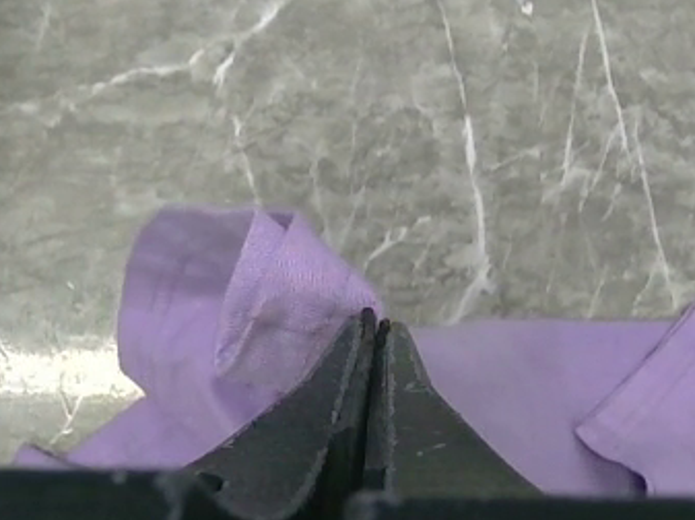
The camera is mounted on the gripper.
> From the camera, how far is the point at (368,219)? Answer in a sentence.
Along the camera's viewing axis, the point at (368,219) is 44.2 cm out.
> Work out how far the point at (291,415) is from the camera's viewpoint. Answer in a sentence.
In this image, the depth of the point at (291,415) is roughly 9.8 cm.
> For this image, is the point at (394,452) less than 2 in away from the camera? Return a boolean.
false
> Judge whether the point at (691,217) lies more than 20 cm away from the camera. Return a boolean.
true
